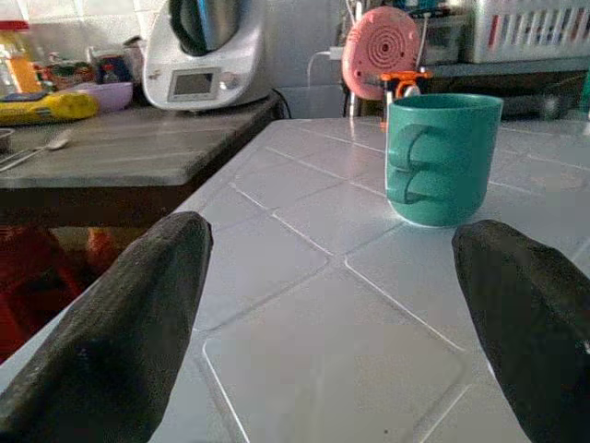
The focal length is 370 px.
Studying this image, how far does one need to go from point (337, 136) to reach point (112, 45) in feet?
2.798

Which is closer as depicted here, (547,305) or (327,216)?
(547,305)

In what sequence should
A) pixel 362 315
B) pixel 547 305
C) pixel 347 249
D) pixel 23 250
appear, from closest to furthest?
pixel 547 305 < pixel 362 315 < pixel 347 249 < pixel 23 250

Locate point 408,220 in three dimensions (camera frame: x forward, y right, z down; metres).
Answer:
(0.304, 0.093, 0.004)

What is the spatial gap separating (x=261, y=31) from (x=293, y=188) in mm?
579

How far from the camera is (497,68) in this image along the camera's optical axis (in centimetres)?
65.1

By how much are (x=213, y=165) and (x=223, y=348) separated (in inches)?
16.34

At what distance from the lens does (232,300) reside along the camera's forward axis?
0.733 ft

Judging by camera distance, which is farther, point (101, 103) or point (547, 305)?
point (101, 103)

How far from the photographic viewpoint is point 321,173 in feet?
1.426

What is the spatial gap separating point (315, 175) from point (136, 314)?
37.3 centimetres

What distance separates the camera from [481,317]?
89mm

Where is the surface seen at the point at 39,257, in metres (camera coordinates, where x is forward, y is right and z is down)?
(0.954, -0.654, 0.109)

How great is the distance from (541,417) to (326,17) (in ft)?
3.384

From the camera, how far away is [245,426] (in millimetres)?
148

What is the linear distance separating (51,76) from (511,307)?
124.3 centimetres

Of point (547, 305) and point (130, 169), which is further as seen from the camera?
point (130, 169)

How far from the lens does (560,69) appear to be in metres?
0.635

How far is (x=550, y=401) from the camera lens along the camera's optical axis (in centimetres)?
6.5

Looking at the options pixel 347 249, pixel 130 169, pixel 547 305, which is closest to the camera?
pixel 547 305

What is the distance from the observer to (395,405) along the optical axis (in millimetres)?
152

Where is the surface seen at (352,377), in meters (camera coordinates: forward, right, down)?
(0.167, 0.026, 0.072)

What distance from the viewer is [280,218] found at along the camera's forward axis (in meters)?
0.328
